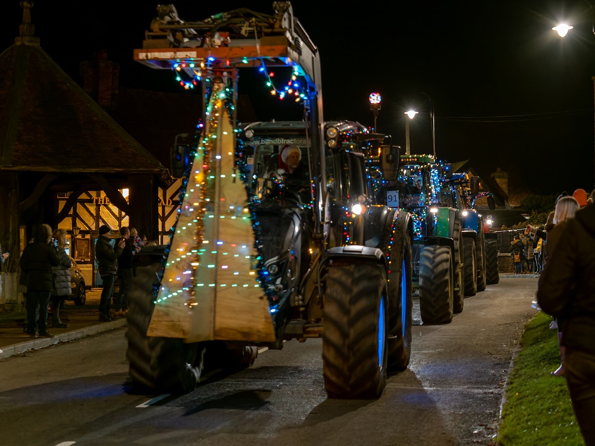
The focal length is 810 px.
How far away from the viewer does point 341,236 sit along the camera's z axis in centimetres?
983

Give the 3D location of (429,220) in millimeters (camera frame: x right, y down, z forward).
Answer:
(2756, -43, 16828)

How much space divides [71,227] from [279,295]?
2160 centimetres

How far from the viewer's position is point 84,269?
2798 cm

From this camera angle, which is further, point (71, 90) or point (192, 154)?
point (71, 90)

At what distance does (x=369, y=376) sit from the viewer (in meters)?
8.08

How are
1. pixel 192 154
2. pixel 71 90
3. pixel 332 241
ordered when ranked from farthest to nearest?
pixel 71 90
pixel 332 241
pixel 192 154

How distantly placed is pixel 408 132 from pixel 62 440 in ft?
90.7

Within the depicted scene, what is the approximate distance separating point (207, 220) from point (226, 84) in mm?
1379

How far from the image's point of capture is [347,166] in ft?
33.3

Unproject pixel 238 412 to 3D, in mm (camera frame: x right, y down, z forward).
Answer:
(-571, 1827, 7793)

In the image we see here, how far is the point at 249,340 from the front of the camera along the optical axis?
7.77 m

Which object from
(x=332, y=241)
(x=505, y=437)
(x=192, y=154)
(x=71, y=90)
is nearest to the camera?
(x=505, y=437)

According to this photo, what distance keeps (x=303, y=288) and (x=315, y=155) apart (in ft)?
4.86

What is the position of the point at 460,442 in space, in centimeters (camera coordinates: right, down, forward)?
(134, 181, 666)

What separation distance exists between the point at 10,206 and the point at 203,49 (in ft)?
40.8

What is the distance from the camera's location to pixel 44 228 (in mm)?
13898

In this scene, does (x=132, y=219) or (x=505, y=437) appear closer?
(x=505, y=437)

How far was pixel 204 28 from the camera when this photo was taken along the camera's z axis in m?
7.96

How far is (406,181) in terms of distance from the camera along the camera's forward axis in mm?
17594

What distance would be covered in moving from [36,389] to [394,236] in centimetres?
470

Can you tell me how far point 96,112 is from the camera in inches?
838

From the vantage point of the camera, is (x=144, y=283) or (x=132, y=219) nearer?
(x=144, y=283)
